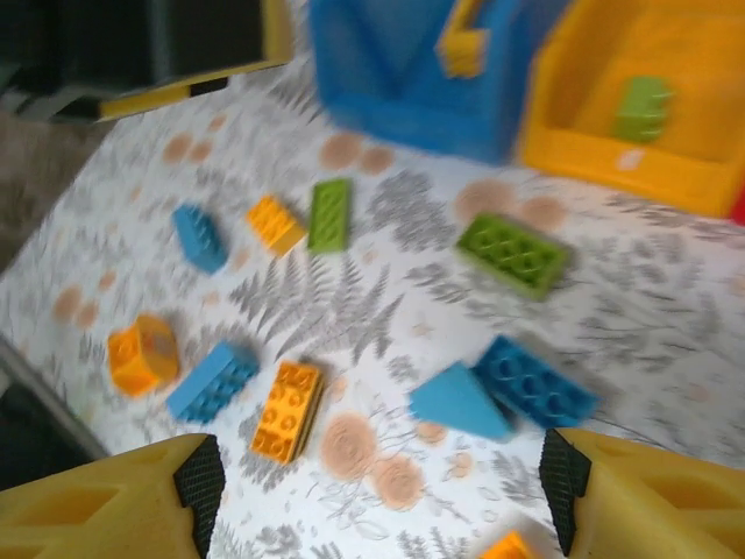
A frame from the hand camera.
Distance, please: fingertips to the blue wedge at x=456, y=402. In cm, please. approx. 17.0cm
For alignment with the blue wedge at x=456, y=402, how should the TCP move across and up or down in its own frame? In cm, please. right: 4.5cm; down: 9.8cm
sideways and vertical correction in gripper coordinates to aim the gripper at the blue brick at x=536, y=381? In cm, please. right: 8.9cm; down: 8.7cm
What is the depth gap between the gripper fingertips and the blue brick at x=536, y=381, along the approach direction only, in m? approx. 0.135m
